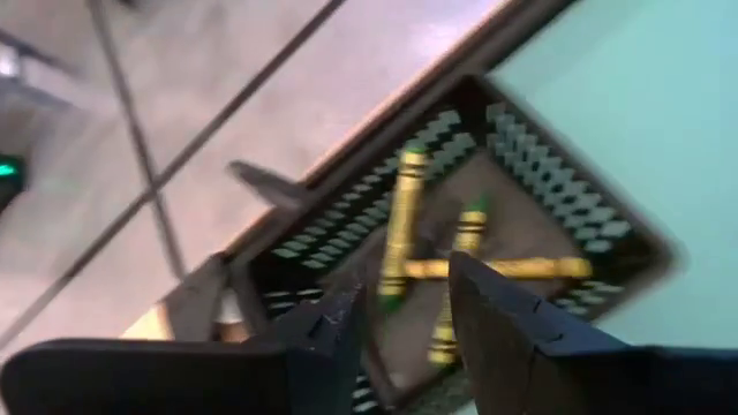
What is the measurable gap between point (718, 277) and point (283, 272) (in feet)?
0.660

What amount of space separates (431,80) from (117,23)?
2946mm

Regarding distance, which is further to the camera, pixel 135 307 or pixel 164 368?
pixel 135 307

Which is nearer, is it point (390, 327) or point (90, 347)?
point (90, 347)

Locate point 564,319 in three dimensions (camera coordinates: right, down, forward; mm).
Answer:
(35, 20, 68)

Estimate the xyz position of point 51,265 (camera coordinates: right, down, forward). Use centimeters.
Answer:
(-177.6, 30.0, 204.3)

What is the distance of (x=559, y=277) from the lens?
0.556 ft

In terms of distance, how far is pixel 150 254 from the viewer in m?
1.654

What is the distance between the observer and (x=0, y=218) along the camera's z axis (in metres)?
2.454

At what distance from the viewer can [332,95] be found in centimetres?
136.6

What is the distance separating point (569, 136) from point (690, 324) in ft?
0.319

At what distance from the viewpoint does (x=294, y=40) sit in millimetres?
1539

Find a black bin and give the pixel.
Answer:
(594, 213)

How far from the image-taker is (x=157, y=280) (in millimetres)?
1587

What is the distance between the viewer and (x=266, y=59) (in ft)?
5.261

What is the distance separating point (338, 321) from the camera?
0.067 m

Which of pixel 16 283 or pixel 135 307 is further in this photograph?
pixel 16 283

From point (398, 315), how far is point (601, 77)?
0.535 ft
